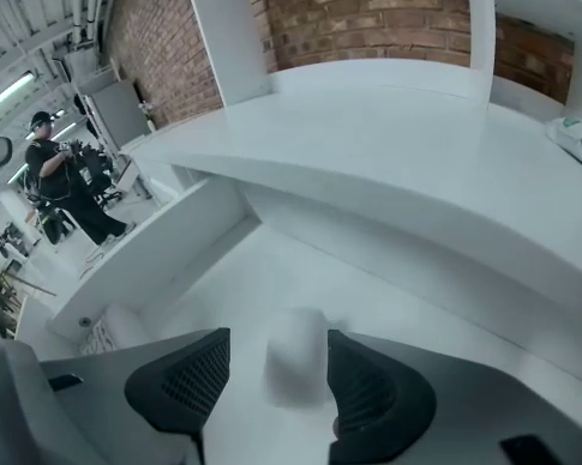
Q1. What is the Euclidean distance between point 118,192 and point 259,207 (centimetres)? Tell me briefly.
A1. About 389.2 centimetres apart.

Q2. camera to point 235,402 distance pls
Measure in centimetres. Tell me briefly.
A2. Approximately 10.6 centimetres.

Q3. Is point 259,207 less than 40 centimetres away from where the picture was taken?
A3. yes

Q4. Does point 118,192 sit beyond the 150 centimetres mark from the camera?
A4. yes

